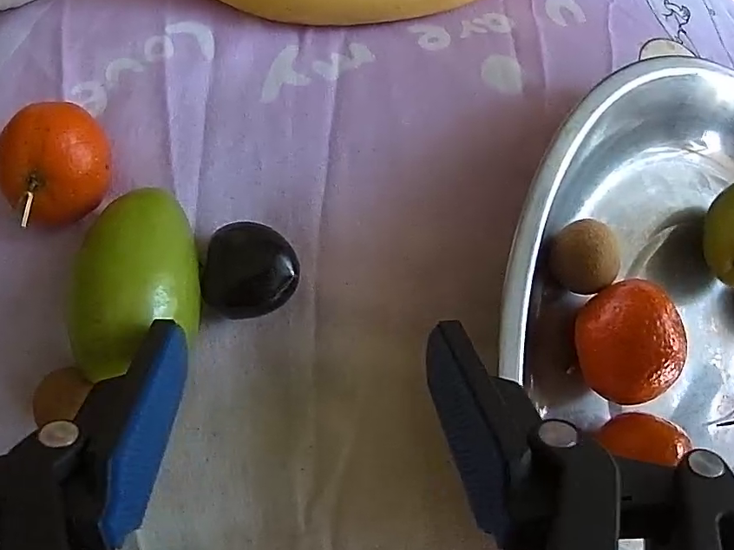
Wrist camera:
The dark purple round fruit seen at [250, 275] measures 0.027 meters across.
From where the picture was taken, the dark purple round fruit seen at [250, 275] is about 0.144 meters away.
